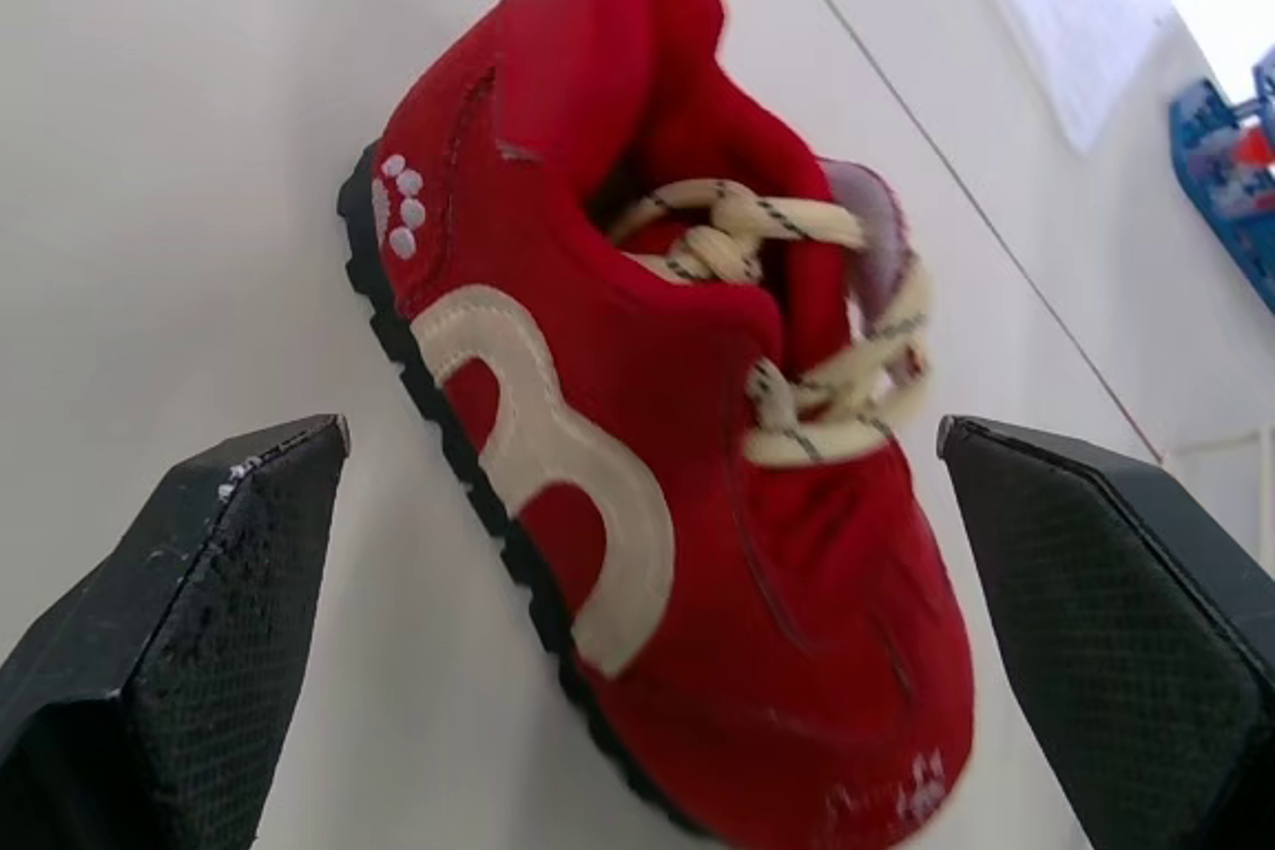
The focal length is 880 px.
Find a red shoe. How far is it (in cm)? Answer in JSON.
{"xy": [711, 527], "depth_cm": 12.5}
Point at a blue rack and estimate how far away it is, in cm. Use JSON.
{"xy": [1234, 191], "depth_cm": 43.0}
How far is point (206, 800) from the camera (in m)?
0.065
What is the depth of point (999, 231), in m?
0.293
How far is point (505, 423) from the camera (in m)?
0.136
